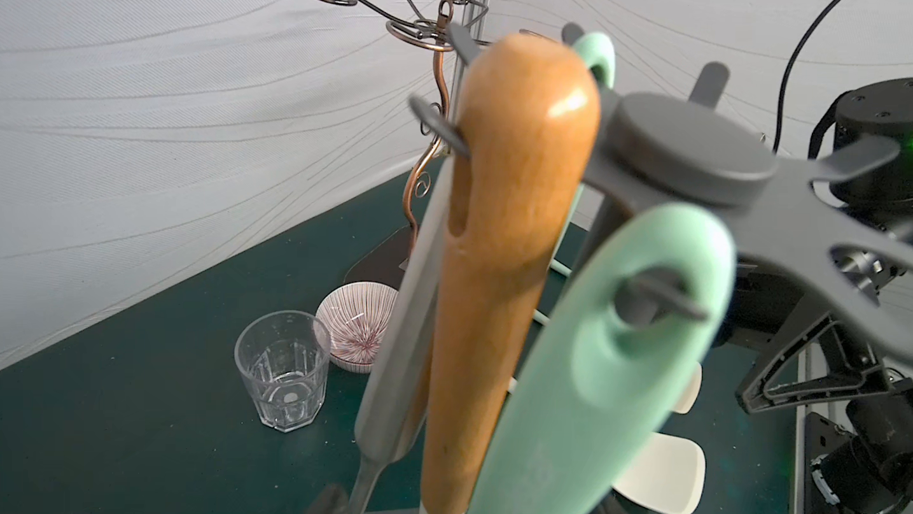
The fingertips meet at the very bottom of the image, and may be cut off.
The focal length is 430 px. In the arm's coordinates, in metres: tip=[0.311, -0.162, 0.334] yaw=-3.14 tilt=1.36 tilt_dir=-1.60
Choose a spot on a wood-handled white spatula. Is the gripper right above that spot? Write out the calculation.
Wood-handled white spatula: pixel (509, 271)
Where the gripper would land: (464, 511)
Error right in the picture ≈ -0.003 m
Error up in the picture ≈ 0.008 m
Picture right, in the arm's axes = (cos(yaw), sin(yaw)) = (cos(-3.14), sin(-3.14)) = (-1.000, -0.002)
Picture up, in the arm's axes = (-sin(yaw), cos(yaw)) = (0.002, -1.000)
Move = error right × picture right + error up × picture up = -0.003 × (-1.000, -0.002) + 0.008 × (0.002, -1.000) = (0.003, -0.008) m
New position = tip + move = (0.311, -0.162) + (0.003, -0.008) = (0.314, -0.170) m
Length of the move = √(0.003² + (-0.008)²) = 0.009 m
Lined up (within 0.02 m)? 0.009 < 0.02, so yes
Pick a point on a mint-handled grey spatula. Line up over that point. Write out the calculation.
Mint-handled grey spatula: pixel (586, 377)
Where the gripper would land: (464, 511)
Error right in the picture ≈ 0.005 m
Error up in the picture ≈ -0.009 m (measured in the arm's xy plane; from this camera angle, the point appears above the landing spot)
Picture right, in the arm's axes = (cos(yaw), sin(yaw)) = (cos(-3.14), sin(-3.14)) = (-1.000, -0.002)
Picture up, in the arm's axes = (-sin(yaw), cos(yaw)) = (0.002, -1.000)
Move = error right × picture right + error up × picture up = 0.005 × (-1.000, -0.002) + (-0.009) × (0.002, -1.000) = (-0.005, 0.009) m
New position = tip + move = (0.311, -0.162) + (-0.005, 0.009) = (0.306, -0.153) m
Length of the move = √((-0.005)² + 0.009²) = 0.010 m
Lined up before moving (within 0.02 m)? 0.010 < 0.02, so yes
